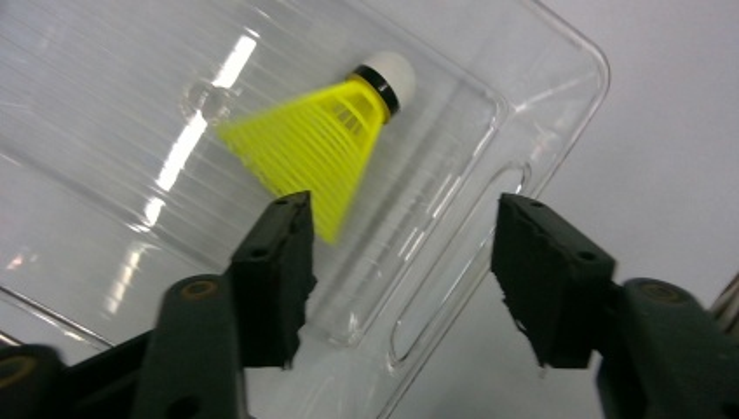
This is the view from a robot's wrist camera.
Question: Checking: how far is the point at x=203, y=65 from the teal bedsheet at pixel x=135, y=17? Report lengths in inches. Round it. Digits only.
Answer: Can't see any teal bedsheet

Question: Is distance camera to the yellow shuttlecock smaller than 8 inches?
Answer: Yes

Question: Tell me how far into the scene the point at x=478, y=355 sits, measured from the camera. Report lengths in inches. Round it. Digits only.
Answer: 8

